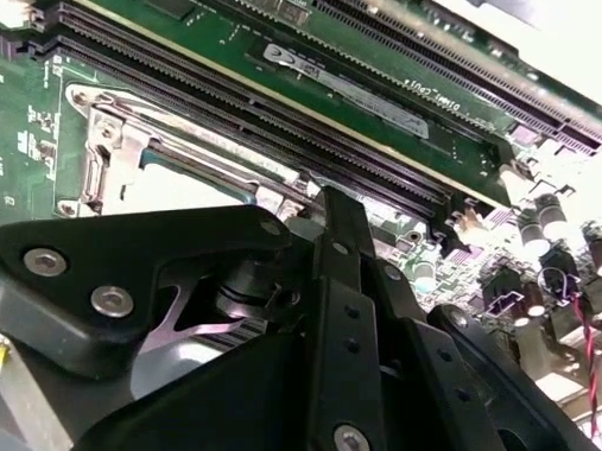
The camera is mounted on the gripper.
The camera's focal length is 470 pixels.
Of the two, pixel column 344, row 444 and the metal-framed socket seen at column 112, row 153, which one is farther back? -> metal-framed socket seen at column 112, row 153
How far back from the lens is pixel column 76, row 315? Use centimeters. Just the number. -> 6.8
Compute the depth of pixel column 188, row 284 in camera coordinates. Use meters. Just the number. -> 0.100
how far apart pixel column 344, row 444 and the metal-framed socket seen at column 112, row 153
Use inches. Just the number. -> 5.4
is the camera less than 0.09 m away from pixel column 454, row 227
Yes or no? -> no
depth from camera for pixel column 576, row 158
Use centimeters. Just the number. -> 14.6
